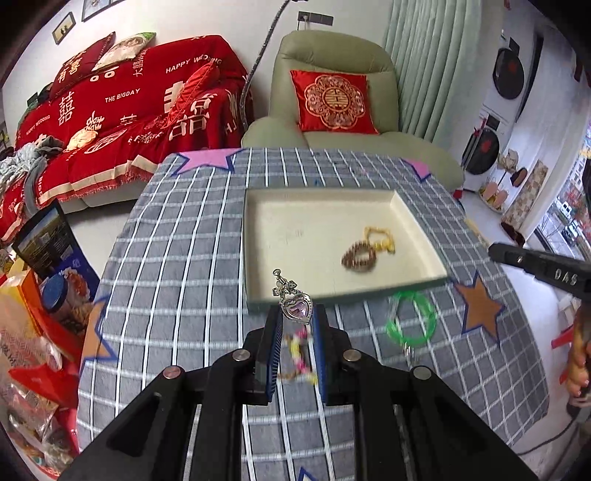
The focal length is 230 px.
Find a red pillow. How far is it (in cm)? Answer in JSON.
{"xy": [333, 102], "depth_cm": 92.2}
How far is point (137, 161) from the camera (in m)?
0.786
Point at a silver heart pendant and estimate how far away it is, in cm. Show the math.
Position in the image: (296, 308)
Endpoints: (293, 297), (305, 324)
Apparent size = sqrt((305 - 293)^2 + (324 - 297)^2) = 30 px
Real size: about 1.8 cm
Distance from the camera = focal length * real size / apparent size = 230 * 1.8 / 30 = 13.8 cm
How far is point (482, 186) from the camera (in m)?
1.708
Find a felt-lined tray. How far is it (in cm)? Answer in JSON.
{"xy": [300, 232], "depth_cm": 35.1}
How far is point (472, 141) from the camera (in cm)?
108.4
